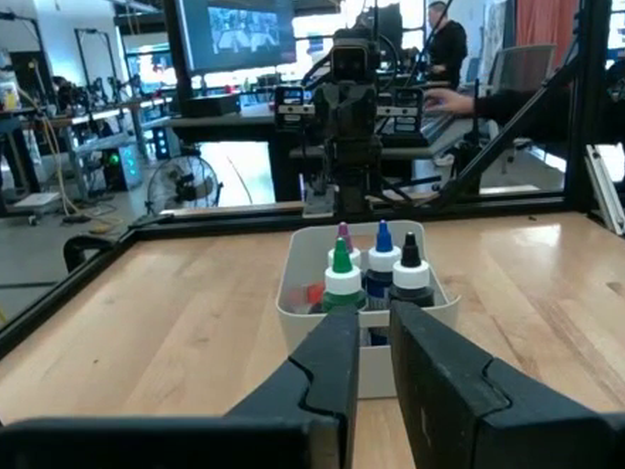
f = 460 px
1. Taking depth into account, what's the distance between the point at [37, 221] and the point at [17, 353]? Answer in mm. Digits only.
3983
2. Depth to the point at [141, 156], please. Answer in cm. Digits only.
463.6
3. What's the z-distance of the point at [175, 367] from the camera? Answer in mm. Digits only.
421
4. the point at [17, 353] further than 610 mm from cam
No.
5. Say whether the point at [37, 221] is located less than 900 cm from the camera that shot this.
Yes.
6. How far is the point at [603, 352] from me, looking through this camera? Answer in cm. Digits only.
37.8
